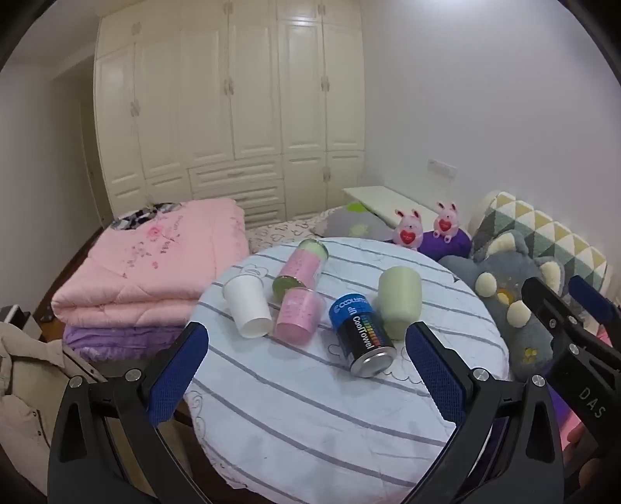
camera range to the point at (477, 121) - 86.5 centimeters
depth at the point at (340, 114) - 180.5 centimeters
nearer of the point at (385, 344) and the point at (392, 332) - The point at (385, 344)
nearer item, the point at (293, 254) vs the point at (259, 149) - The point at (293, 254)
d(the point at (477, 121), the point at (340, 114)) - 122.8 centimeters
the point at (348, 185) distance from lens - 216.2 centimeters
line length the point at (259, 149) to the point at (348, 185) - 89.2 centimeters
